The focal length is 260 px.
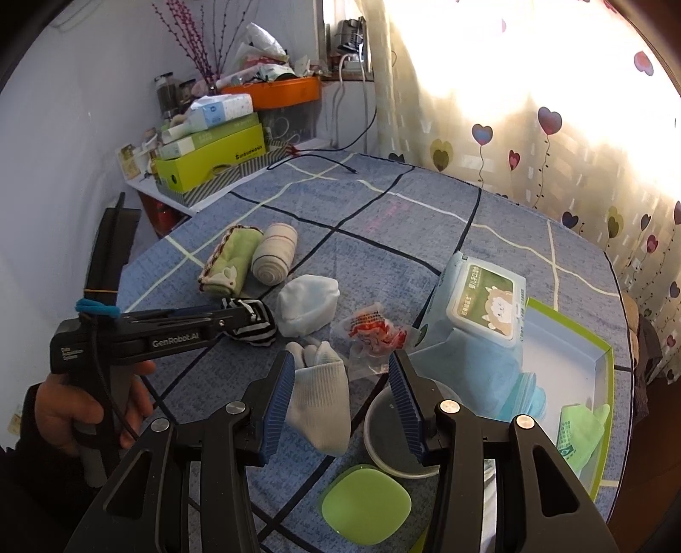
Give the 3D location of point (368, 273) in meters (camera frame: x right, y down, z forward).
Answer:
(0.035, -0.020, 0.318)

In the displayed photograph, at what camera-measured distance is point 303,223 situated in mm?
389

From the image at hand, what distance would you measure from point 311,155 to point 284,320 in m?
0.514

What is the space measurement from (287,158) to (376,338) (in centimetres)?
57.8

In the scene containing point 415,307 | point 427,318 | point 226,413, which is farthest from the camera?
point 415,307

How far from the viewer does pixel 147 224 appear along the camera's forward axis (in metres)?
0.931

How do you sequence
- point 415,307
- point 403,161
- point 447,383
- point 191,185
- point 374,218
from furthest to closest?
point 403,161, point 191,185, point 374,218, point 415,307, point 447,383

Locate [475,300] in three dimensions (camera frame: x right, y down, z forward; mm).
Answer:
(111, 9, 194)

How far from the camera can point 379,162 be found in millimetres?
553

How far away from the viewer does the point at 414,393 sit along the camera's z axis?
0.085 meters

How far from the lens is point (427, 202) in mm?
432

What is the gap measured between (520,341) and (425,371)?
8.2 cm

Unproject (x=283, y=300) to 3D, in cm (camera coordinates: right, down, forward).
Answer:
(-5.1, 1.0, 23.3)

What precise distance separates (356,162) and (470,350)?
51.3 cm

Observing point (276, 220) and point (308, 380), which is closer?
point (308, 380)

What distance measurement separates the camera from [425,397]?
8.3cm

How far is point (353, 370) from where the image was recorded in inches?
8.77

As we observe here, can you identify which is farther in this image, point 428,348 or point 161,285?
point 161,285

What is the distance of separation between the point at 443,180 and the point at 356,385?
1.515 ft

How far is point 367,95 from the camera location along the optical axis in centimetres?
57.8

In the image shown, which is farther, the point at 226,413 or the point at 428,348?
the point at 428,348

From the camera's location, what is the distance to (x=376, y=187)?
0.467 metres

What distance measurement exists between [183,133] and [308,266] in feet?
1.654
